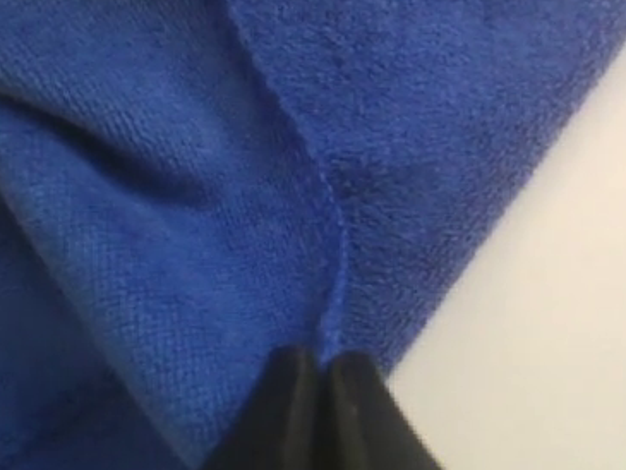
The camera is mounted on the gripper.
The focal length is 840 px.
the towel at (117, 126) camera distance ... 14.9 cm
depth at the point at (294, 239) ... 15.2 cm
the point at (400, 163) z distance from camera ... 15.5 cm
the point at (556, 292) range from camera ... 15.6 cm
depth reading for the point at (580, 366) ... 15.4 cm
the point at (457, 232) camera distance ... 15.2 cm
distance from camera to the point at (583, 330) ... 15.4 cm
